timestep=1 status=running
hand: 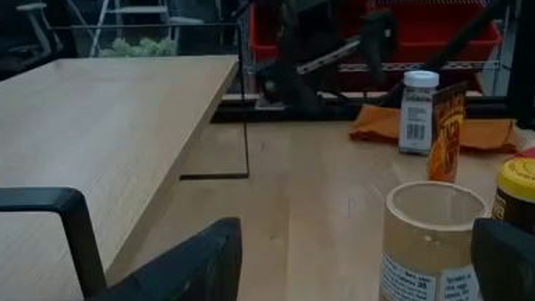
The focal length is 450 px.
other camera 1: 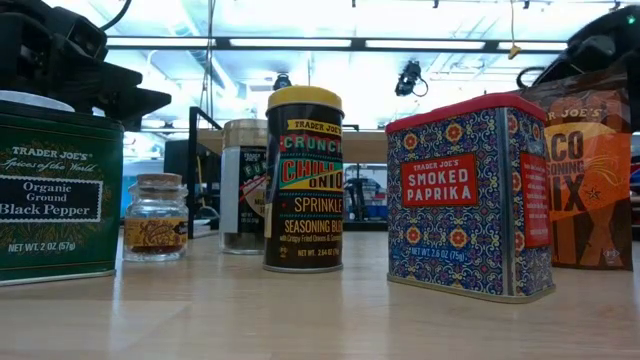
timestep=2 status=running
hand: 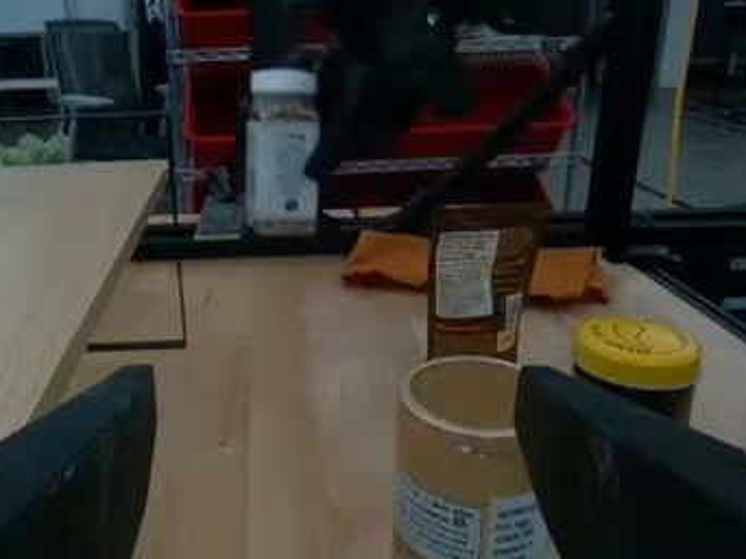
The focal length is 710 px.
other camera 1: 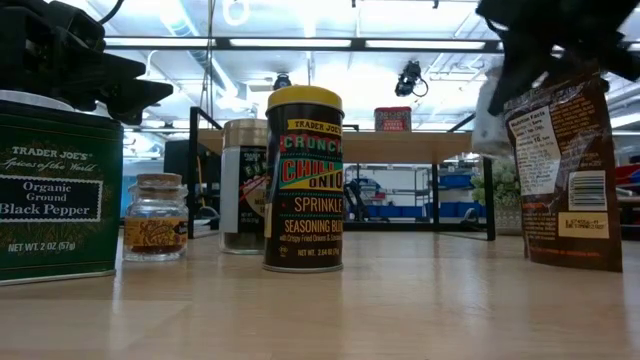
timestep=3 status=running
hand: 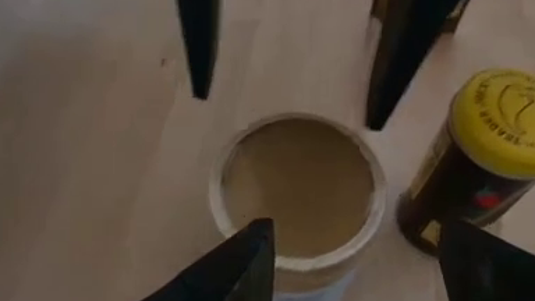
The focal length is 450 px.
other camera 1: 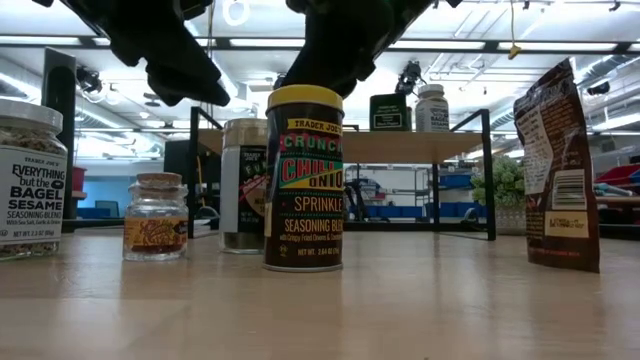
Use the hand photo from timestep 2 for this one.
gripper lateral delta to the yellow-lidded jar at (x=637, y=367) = Right 5.4 in
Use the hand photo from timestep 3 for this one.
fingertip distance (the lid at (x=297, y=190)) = 2.3 in
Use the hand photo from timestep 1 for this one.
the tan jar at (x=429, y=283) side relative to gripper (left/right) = Right
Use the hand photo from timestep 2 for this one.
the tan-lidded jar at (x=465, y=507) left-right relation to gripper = Right
